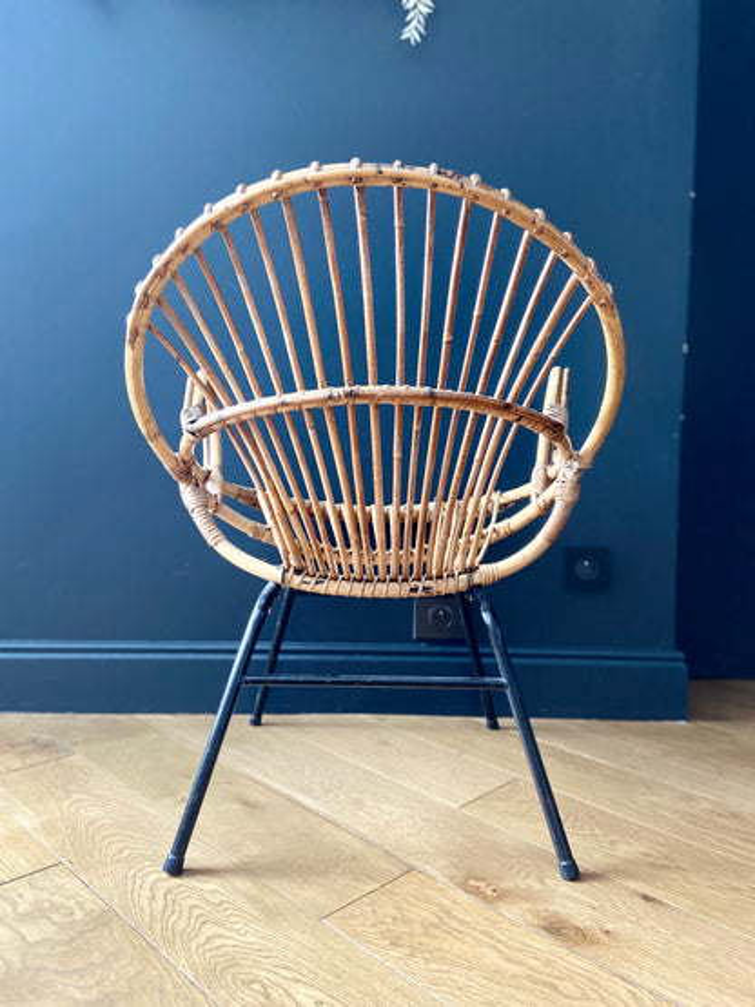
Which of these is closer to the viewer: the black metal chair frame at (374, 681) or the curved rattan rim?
curved rattan rim
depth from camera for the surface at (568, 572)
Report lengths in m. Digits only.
2.31
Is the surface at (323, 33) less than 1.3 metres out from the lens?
No.
